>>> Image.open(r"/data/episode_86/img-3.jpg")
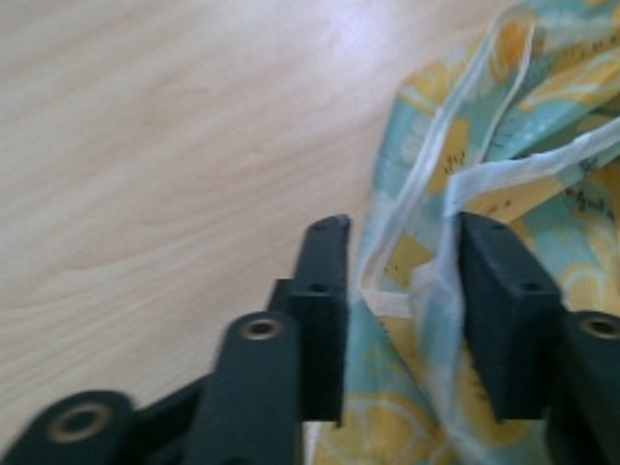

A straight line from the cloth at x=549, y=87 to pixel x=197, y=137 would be 0.143 m long.
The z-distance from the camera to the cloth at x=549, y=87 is 0.145 m.
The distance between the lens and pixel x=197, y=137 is 0.210 m.
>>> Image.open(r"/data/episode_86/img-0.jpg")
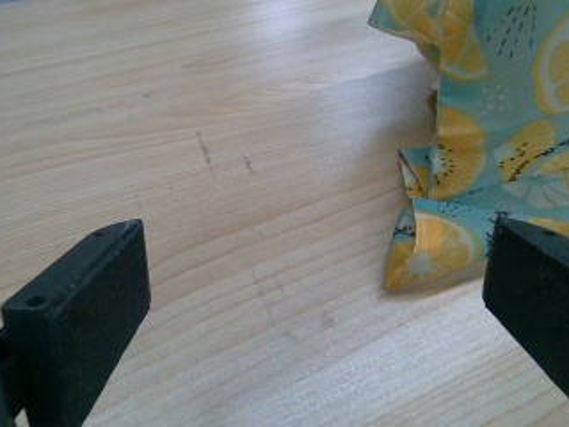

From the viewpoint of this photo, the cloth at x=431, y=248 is 0.162 m away.
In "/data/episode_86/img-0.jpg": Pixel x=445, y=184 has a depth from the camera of 0.190 m.
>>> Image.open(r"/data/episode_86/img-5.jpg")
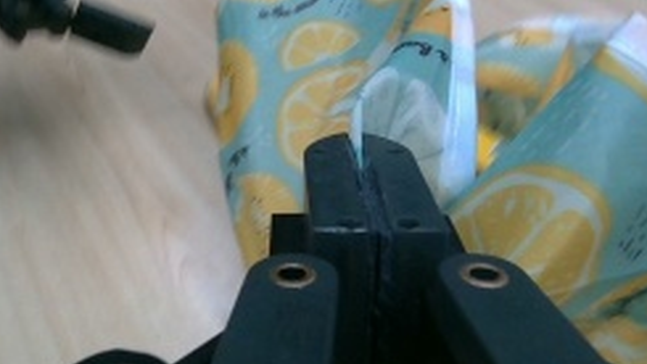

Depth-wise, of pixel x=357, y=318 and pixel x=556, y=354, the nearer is pixel x=556, y=354.
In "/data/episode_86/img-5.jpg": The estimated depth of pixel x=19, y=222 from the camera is 0.326 m.
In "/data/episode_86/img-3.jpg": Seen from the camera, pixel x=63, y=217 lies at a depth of 0.199 m.
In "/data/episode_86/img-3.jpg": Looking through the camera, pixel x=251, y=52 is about 0.236 m away.
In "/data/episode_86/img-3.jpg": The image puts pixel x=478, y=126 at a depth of 0.147 m.
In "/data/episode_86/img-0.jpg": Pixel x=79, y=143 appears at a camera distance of 0.235 m.
